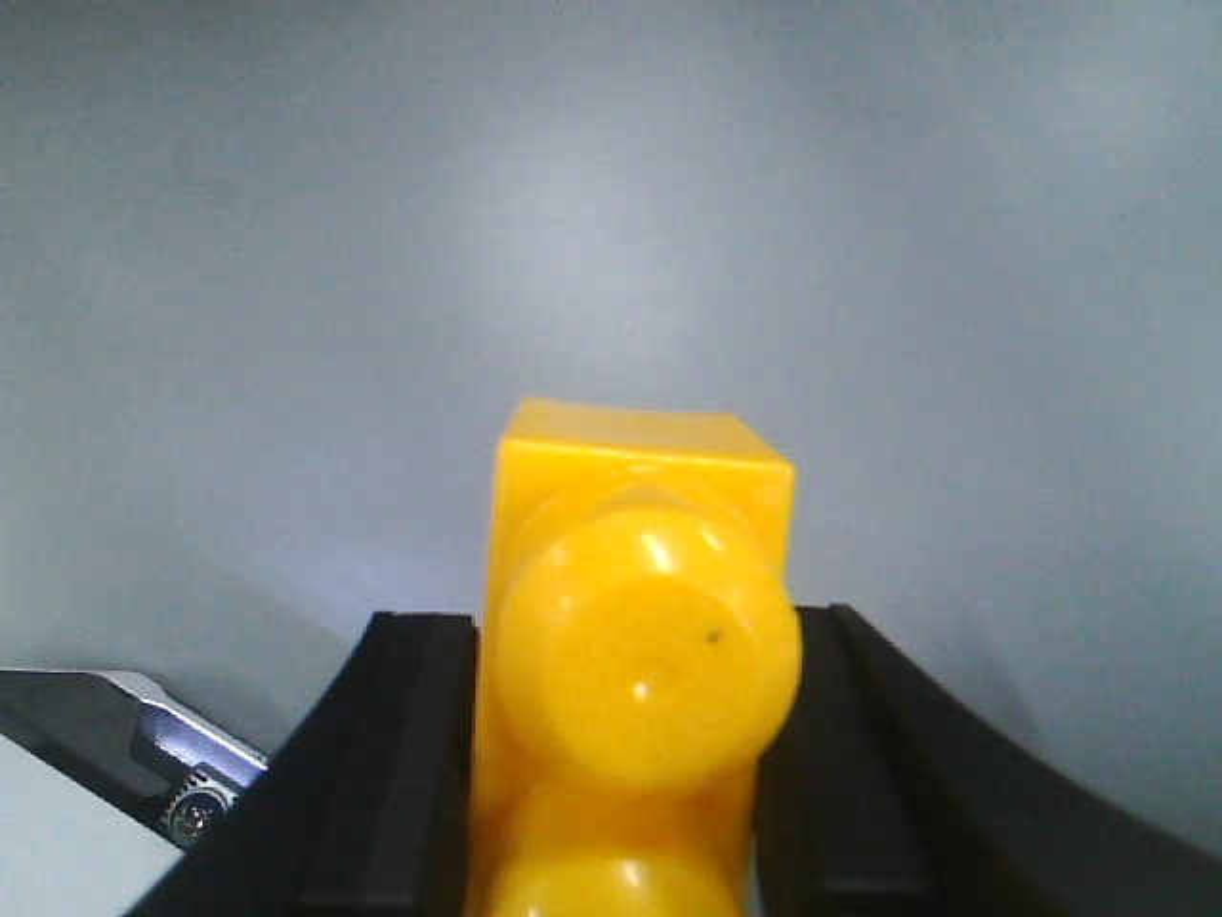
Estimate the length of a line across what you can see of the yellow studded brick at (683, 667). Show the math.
Actual size ≈ 3.3 cm
Endpoints: (480, 655), (801, 675)
Size in the image = √((801 − 480)² + (675 − 655)²) = 322 px
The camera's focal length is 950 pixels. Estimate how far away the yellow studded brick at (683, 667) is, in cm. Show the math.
Depth = focal length × actual size ÷ size in the image = 950 × 3.3 ÷ 322 = 9.7 cm
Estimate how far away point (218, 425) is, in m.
1.12
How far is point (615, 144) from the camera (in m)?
1.07
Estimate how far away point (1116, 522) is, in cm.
109.5
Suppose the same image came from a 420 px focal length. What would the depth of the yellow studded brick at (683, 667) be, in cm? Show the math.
Depth = focal length × actual size ÷ size in the image = 420 × 3.3 ÷ 322 = 4.3 cm
